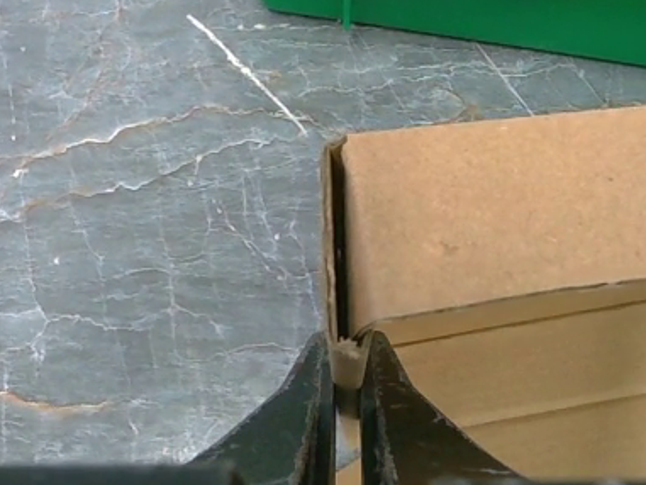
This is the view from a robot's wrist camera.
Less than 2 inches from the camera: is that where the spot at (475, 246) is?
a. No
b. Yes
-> a. No
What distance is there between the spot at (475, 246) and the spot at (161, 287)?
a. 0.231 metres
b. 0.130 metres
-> b. 0.130 metres
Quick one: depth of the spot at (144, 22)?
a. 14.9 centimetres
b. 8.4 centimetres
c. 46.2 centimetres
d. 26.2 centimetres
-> d. 26.2 centimetres
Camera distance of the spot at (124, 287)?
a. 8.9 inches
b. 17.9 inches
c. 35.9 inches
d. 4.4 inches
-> a. 8.9 inches
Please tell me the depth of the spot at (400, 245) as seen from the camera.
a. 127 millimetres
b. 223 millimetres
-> a. 127 millimetres
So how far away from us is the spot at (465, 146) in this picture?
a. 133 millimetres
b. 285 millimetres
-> a. 133 millimetres
